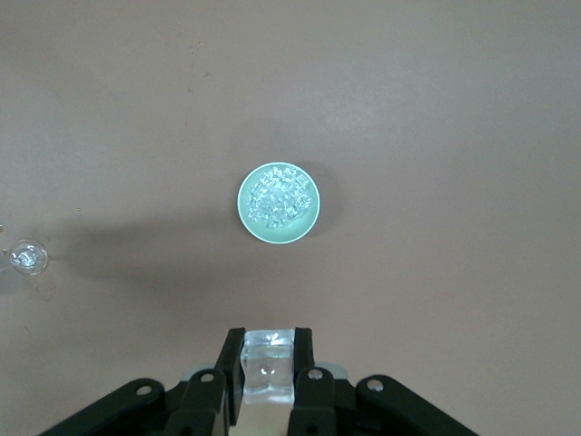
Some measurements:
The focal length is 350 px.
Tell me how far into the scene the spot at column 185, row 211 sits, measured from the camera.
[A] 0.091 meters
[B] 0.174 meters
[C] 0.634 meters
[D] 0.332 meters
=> [C] 0.634 meters
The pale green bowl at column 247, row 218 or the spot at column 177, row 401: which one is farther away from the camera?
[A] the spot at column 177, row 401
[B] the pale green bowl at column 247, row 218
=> [B] the pale green bowl at column 247, row 218
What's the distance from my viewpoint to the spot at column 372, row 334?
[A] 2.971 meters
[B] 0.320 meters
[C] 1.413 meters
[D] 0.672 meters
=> [D] 0.672 meters
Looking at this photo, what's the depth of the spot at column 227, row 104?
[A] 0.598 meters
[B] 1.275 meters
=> [A] 0.598 meters
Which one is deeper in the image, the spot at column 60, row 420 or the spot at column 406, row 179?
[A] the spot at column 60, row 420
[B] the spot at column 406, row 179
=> [A] the spot at column 60, row 420
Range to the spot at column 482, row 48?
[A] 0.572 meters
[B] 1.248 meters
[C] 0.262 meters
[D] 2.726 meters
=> [A] 0.572 meters
